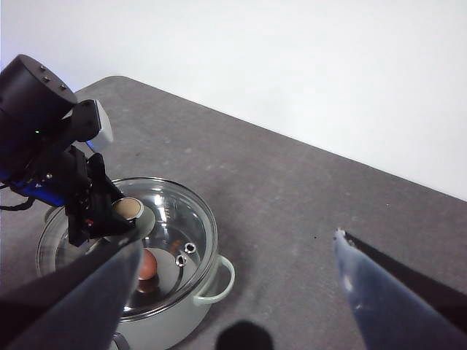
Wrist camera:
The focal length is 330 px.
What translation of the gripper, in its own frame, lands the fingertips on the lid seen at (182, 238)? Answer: Left: 95 mm, down: 232 mm, forward: 364 mm
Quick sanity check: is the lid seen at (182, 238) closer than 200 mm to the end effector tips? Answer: Nope
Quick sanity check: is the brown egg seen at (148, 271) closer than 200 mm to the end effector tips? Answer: Nope
